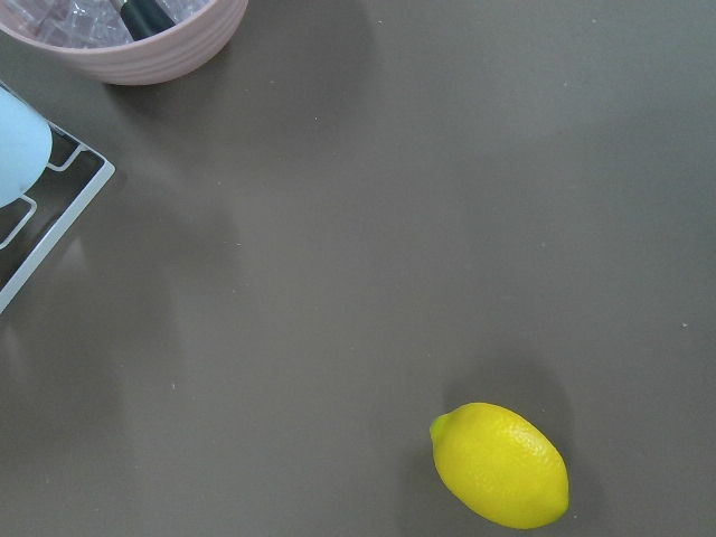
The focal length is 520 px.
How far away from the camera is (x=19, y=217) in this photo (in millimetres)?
393

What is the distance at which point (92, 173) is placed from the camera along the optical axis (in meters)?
0.402

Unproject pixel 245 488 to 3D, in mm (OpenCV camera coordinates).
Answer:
(-77, 147, 354)

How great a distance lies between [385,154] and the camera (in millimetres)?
409

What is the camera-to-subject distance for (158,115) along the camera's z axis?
1.372 ft

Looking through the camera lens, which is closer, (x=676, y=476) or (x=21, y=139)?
(x=21, y=139)

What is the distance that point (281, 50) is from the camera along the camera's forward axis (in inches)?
16.97

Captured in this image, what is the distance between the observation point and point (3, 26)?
1.074ft

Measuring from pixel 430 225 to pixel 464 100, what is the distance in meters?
0.110

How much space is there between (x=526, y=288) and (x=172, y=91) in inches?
12.59

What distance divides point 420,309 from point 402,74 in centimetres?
19.4

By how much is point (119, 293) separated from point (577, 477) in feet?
1.149

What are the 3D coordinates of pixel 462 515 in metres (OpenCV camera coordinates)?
(0.070, 0.163, 0.348)

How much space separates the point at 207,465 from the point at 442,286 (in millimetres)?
208

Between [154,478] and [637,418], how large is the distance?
33.5cm

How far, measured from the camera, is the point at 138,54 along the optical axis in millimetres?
334

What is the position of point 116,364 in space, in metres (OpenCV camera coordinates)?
(-0.173, 0.066, 0.373)

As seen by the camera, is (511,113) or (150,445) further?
(511,113)

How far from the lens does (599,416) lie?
1.189ft

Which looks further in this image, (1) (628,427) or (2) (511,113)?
(2) (511,113)

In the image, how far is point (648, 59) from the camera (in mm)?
426
